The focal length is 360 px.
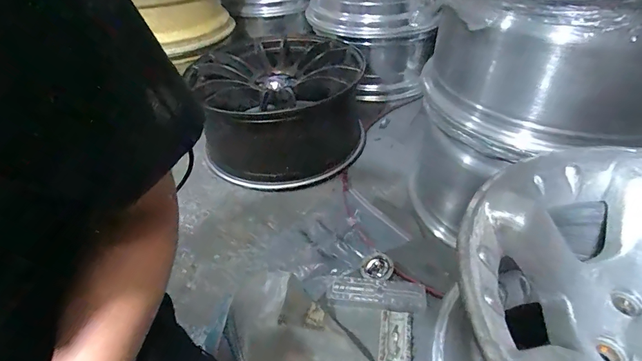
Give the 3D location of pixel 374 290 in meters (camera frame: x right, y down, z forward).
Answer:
(0.101, 0.207, 0.684)

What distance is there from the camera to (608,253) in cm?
36.9

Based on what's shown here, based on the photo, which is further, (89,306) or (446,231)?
(446,231)

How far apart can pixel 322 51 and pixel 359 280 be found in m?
0.702

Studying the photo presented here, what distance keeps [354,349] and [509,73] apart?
497mm

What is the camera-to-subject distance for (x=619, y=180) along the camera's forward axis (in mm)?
396

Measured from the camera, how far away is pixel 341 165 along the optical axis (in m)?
1.037

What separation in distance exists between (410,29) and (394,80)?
0.171 meters

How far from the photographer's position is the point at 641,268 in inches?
14.31

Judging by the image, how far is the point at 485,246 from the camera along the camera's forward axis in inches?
12.88

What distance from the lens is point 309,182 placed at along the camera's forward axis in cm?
95.2

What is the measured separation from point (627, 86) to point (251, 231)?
720mm

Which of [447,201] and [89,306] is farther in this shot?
[447,201]

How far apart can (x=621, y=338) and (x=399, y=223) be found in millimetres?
519

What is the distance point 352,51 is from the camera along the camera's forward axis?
3.377 feet

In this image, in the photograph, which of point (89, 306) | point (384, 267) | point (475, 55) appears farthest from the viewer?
point (384, 267)

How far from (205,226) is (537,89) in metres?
0.725

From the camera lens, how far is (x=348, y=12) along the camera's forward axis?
1136mm

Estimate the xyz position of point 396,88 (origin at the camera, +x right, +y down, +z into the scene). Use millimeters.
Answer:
(254, -308, 1222)

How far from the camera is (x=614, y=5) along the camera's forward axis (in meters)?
0.437

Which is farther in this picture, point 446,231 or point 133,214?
point 446,231

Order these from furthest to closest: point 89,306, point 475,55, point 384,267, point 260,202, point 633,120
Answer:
1. point 260,202
2. point 384,267
3. point 475,55
4. point 633,120
5. point 89,306

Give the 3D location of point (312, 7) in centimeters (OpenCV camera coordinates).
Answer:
(-2.7, -57.7, 121.4)
